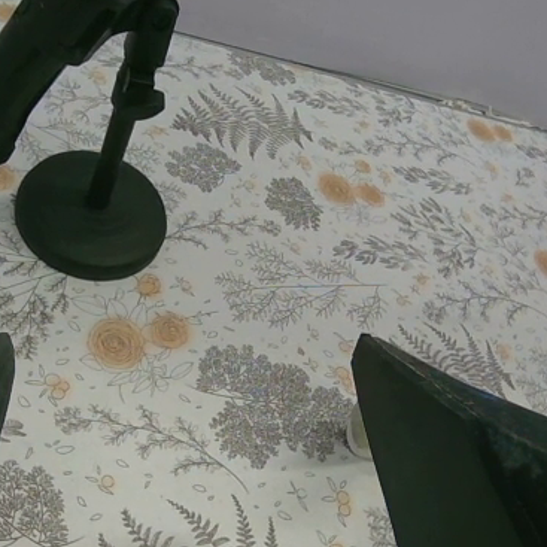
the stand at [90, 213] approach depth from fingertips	22.8 cm
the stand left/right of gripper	Left
